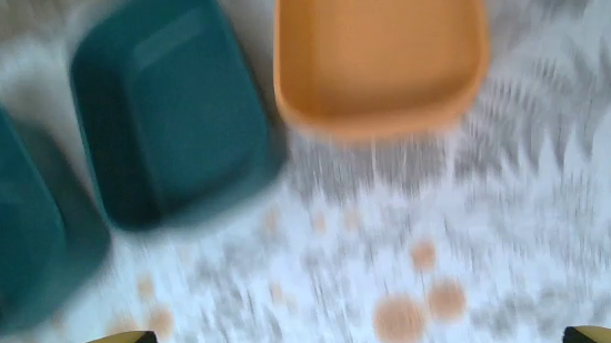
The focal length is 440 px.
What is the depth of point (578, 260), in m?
0.313
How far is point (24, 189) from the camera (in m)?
0.474
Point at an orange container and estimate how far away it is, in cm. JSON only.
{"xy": [381, 39], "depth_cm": 39.7}
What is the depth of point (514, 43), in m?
0.366
